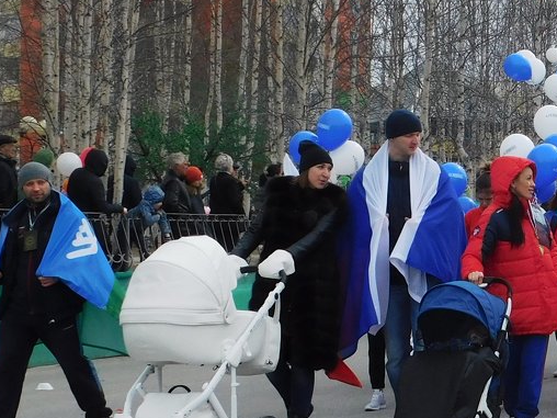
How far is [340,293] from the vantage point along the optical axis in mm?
8401

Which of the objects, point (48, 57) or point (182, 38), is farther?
point (182, 38)

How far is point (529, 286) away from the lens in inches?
318

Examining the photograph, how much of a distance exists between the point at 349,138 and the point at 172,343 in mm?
5693

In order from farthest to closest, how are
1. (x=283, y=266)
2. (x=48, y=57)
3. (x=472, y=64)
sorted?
(x=472, y=64)
(x=48, y=57)
(x=283, y=266)

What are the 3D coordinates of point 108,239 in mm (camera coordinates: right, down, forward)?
(-1813, 322, 14883)

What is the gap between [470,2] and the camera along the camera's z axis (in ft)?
98.2

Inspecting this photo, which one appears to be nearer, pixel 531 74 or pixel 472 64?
pixel 531 74

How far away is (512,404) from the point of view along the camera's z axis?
8212 millimetres

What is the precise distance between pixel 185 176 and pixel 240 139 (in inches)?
526

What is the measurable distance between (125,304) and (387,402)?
13.9 feet

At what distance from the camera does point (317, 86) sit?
30469 millimetres

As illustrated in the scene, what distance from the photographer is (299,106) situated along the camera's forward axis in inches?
1079

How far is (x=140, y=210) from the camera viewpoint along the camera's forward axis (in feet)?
55.8

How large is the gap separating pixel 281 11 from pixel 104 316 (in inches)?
807

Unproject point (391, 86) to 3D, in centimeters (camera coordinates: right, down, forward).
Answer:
(261, -284, 3135)

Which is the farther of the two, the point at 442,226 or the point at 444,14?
the point at 444,14

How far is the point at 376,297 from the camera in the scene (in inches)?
341

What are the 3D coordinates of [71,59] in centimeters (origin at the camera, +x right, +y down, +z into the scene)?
(-375, -273, 2521)

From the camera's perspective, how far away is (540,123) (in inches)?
582

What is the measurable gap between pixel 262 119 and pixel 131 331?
87.3 ft

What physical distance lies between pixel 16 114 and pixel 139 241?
107 ft

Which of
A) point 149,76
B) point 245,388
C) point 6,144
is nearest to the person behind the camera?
point 245,388
